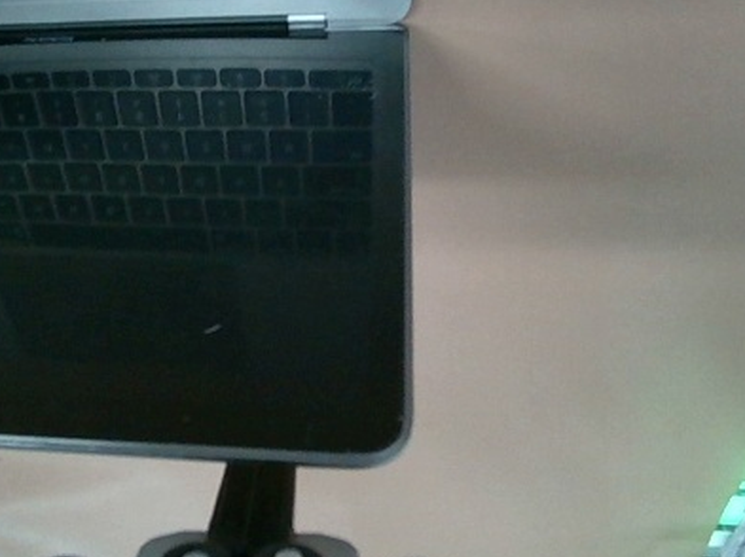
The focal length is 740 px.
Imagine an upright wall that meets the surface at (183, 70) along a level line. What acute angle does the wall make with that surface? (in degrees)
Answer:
4 deg
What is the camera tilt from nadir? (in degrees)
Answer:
39 deg
